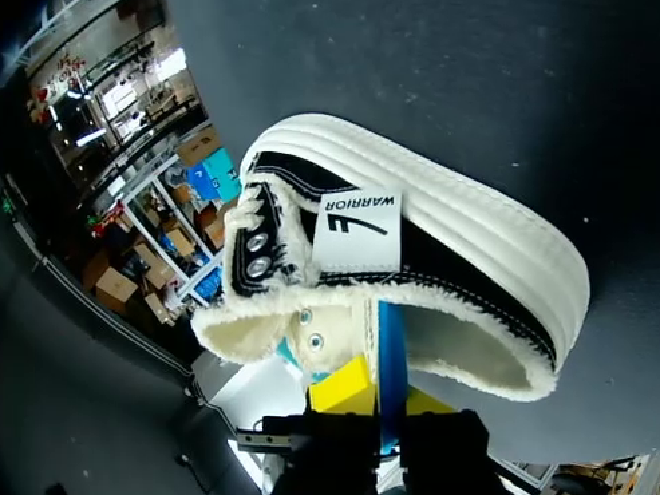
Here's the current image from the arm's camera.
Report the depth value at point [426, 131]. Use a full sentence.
Point [426, 131] has a depth from the camera of 11.2 cm.
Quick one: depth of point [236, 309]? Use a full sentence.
Relative to the camera, point [236, 309] sits at a depth of 10.7 cm.
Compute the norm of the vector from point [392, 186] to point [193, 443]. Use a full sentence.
The actual distance between point [392, 186] and point [193, 443] is close to 469.2 cm.
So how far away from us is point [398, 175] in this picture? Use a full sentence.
From the lens, point [398, 175] is about 11.7 cm away.
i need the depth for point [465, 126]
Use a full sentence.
Point [465, 126] sits 9.3 cm from the camera.
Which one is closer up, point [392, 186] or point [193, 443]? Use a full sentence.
Between point [392, 186] and point [193, 443], the one more in the foreground is point [392, 186].
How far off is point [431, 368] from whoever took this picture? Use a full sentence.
In this image, the depth of point [431, 368] is roughly 13.0 cm.
